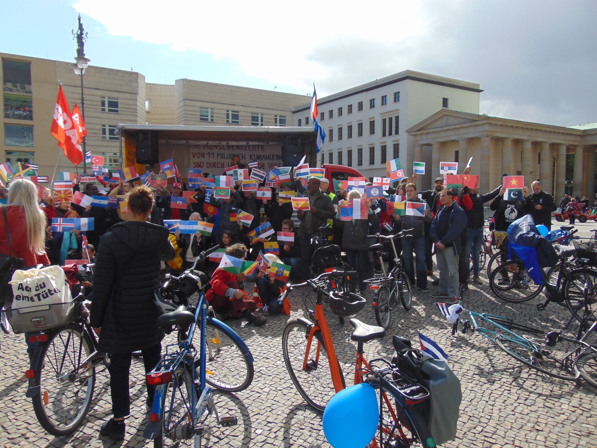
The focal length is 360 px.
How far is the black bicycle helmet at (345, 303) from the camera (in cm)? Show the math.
Endpoints: (329, 303), (365, 303)
Actual size: about 29.1 cm
Size in the image = 365 - 329 = 36 px
Distance from the camera = focal length * actual size / size in the image = 360 * 29.1 / 36 = 291.0 cm
